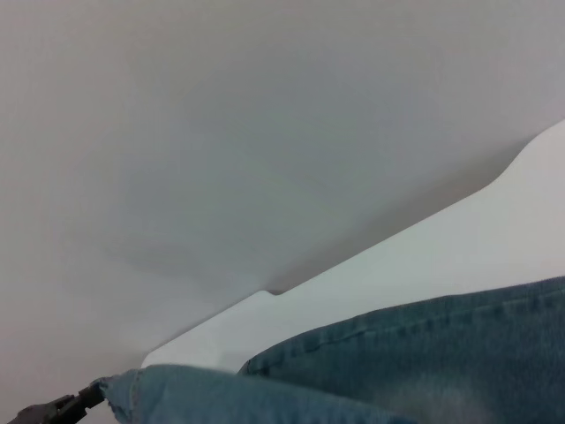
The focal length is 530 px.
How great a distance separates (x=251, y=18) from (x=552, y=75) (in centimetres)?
20.6

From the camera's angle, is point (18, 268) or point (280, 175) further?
point (18, 268)

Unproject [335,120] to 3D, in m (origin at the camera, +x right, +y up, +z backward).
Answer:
(0.036, 0.071, -0.407)

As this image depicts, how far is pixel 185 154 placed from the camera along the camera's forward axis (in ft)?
1.474

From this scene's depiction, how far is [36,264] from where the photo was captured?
64.1cm

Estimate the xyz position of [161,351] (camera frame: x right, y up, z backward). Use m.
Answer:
(-0.210, -0.229, -0.894)

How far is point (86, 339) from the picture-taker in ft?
2.831

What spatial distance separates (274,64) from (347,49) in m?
0.049

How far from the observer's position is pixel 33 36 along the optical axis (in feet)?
1.161

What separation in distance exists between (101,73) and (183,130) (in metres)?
0.074

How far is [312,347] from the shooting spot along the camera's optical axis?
531mm

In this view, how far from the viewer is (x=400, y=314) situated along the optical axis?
0.455 m

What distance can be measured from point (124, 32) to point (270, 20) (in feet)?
0.311

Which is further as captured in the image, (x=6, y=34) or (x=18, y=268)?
(x=18, y=268)

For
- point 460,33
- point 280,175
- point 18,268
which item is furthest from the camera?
point 18,268

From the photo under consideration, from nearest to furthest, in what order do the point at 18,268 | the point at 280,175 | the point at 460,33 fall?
the point at 460,33 < the point at 280,175 < the point at 18,268

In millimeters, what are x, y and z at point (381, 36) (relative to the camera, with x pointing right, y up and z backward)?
(59, 111, -338)

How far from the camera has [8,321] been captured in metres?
0.798

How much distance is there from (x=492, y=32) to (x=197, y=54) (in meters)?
0.188

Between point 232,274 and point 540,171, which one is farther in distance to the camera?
point 232,274

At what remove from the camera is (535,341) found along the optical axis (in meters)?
0.342

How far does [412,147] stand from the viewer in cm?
43.5

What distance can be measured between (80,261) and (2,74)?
29.5 centimetres
